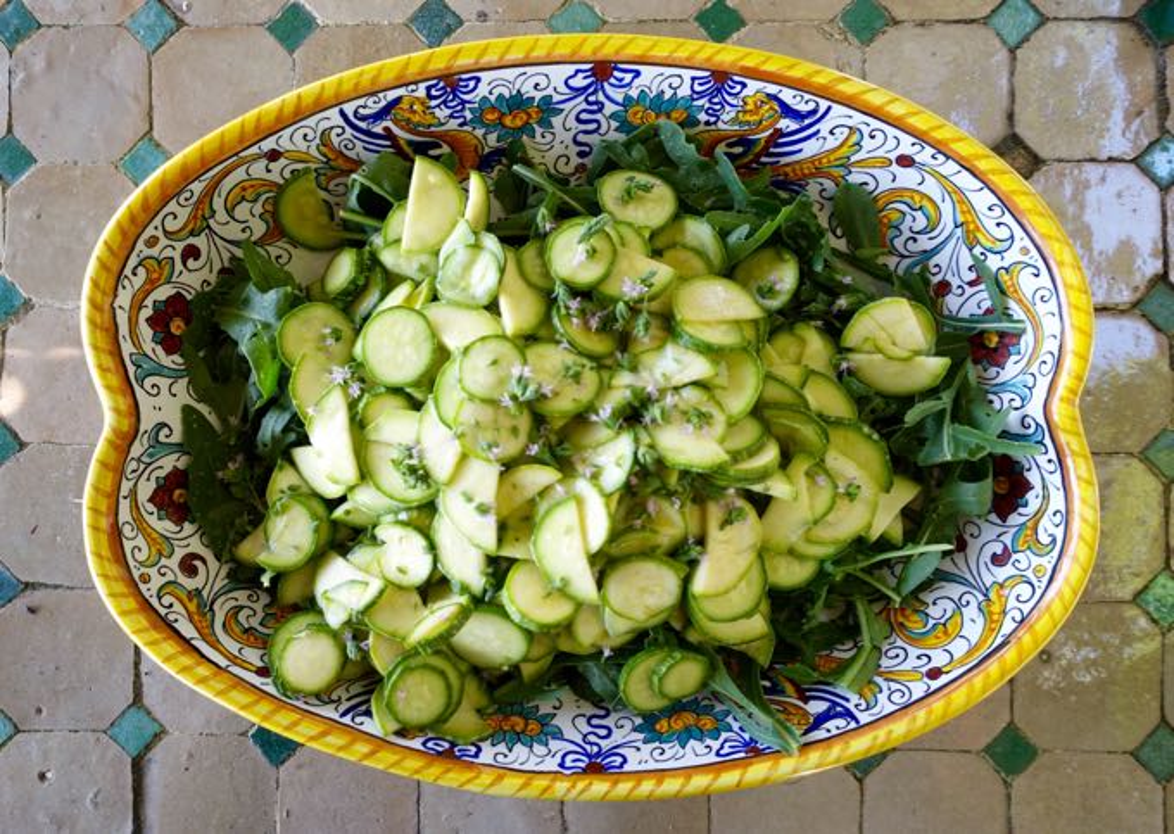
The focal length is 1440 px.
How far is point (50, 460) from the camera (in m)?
0.73
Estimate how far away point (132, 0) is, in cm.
73.8
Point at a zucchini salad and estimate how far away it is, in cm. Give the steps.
Pixel: (584, 432)
Opposite edges: (183, 439), (1033, 446)
Span in pixels = sqrt((1033 - 183)**2 + (446 - 439)**2) = 850 px
Actual span ~ 35.6 cm
Depth = focal length * actual span / span in pixels = 1440 * 35.6 / 850 = 60.3 cm
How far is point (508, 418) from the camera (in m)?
0.57
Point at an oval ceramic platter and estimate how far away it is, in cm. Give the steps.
Pixel: (560, 133)
Opposite edges: (90, 361), (1078, 417)
Span in pixels = sqrt((1078 - 90)**2 + (417 - 361)**2) = 990 px
Actual span ~ 42.3 cm
Depth = focal length * actual span / span in pixels = 1440 * 42.3 / 990 = 61.5 cm
